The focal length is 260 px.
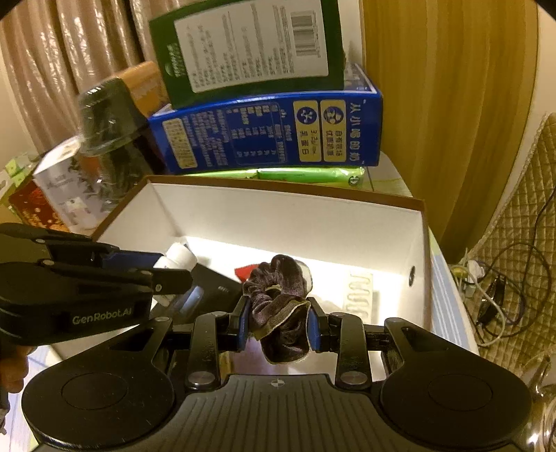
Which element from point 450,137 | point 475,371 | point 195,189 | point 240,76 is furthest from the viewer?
point 450,137

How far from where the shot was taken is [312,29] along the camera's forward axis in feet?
0.607

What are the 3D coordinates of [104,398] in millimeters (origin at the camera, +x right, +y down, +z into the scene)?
(-39, 36, 41)

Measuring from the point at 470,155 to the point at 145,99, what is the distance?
0.694 metres

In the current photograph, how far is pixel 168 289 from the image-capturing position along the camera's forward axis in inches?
6.36

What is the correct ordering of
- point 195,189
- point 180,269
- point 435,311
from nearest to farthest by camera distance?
point 180,269, point 435,311, point 195,189

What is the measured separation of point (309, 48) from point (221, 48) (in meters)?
0.089

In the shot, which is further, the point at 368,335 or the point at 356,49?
the point at 356,49

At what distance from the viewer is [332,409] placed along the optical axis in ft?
0.153

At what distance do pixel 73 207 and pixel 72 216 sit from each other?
2.6 centimetres

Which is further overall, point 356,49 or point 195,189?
point 356,49

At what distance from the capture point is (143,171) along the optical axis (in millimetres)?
340

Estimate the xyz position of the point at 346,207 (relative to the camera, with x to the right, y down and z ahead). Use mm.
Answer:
(67, -33, 243)

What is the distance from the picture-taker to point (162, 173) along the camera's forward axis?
1.190 ft

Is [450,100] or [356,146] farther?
[450,100]

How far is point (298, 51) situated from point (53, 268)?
10.36 inches

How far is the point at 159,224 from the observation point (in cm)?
35.6

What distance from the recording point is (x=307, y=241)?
30.0 cm

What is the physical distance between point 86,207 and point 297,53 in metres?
0.419

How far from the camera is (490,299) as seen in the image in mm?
462

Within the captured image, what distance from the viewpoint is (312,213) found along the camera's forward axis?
265mm

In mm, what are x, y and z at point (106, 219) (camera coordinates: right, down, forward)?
(-207, -26, 267)

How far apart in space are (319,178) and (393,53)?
12.32 inches
